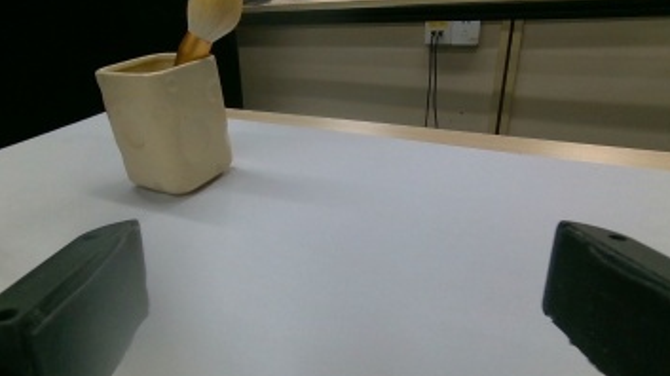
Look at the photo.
Input: How wide do my fingers need to spread to hold the cream square cup at x=164, y=97 in mm?
Output: 98 mm
